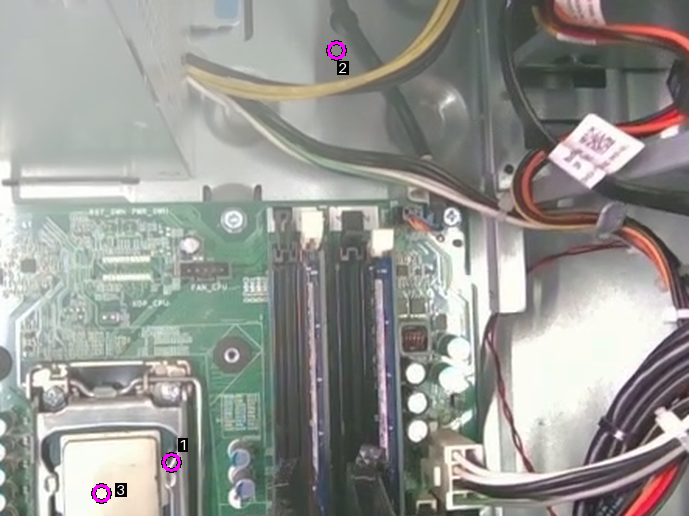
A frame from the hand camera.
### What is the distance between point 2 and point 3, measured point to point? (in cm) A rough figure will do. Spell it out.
sixteen centimetres

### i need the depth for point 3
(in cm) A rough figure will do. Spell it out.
eighteen centimetres

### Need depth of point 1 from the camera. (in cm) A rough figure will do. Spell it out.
nineteen centimetres

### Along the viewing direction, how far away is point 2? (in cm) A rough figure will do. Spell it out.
twenty-two centimetres

